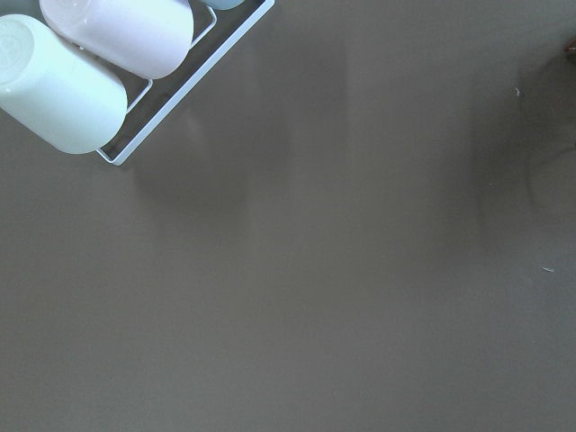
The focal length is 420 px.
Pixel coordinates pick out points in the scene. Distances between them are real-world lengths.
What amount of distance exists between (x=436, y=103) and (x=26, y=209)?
1.379 ft

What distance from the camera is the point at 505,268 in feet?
1.239

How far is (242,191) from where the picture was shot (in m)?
0.406

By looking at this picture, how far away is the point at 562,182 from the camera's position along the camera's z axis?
379 mm

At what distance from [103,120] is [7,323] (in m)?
0.253

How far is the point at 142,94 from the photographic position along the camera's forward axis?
416 mm

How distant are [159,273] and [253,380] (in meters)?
0.136

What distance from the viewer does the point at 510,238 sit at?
1.244ft

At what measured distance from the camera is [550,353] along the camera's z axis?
368 millimetres

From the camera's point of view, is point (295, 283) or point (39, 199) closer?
point (295, 283)

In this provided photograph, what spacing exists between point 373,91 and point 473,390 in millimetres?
289

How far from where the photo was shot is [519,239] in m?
0.378

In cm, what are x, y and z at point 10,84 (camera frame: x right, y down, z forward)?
(-17.0, -8.2, 25.4)

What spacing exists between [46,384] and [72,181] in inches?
7.98

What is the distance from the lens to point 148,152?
418mm

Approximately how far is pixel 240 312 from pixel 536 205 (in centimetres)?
28.9

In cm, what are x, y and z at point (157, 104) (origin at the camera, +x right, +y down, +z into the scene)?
(-13.1, -11.3, 41.8)

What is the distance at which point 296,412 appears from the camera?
0.385 meters

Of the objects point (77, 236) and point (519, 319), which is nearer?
point (519, 319)

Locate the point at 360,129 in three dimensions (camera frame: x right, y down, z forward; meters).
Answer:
(0.069, -0.085, 0.400)

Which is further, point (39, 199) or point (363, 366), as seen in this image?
point (39, 199)
